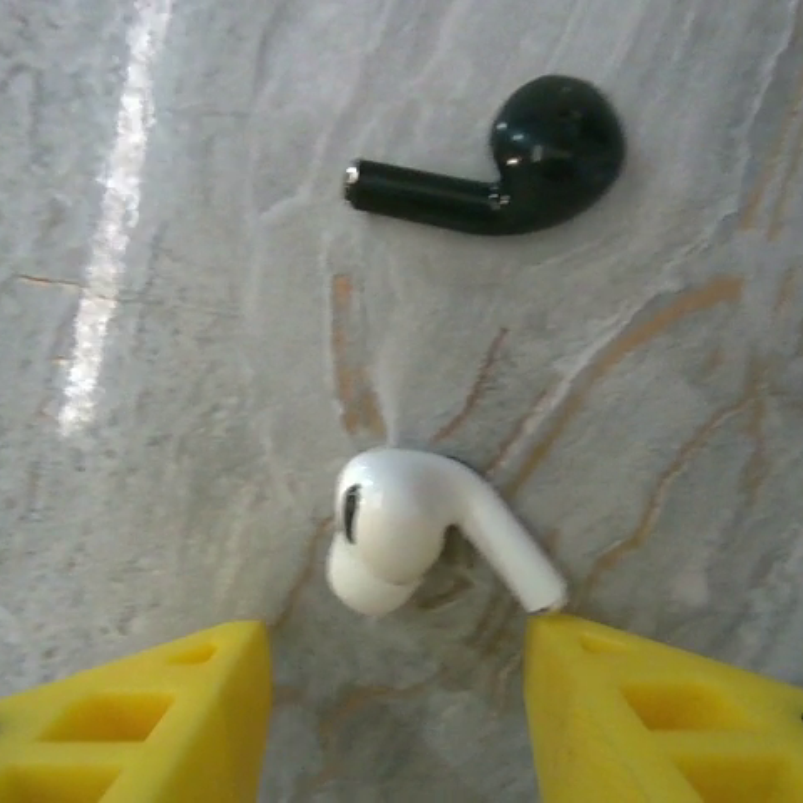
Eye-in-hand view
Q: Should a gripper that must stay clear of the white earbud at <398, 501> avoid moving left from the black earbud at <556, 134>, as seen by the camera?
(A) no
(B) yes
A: (B)
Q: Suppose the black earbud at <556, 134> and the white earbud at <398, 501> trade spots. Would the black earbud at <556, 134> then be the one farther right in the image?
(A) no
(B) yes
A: (A)
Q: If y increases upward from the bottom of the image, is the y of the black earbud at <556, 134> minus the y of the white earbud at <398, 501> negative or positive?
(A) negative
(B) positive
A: (B)
